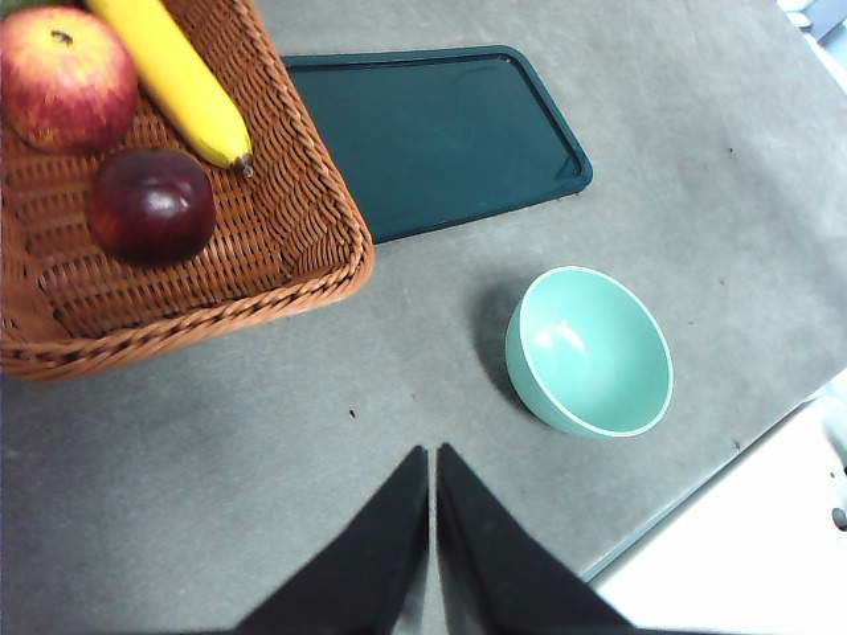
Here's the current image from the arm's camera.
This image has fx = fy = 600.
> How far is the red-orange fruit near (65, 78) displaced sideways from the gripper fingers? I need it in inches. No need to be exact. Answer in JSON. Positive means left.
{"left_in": 7}
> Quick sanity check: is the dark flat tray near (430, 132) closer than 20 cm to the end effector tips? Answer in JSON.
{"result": false}
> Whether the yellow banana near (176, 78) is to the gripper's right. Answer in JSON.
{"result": false}
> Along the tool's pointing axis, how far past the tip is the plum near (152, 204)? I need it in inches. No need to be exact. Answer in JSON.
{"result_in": 8}
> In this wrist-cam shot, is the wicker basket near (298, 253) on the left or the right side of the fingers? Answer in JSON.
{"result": "left"}
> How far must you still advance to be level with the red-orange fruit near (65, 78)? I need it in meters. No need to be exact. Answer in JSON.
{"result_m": 0.22}
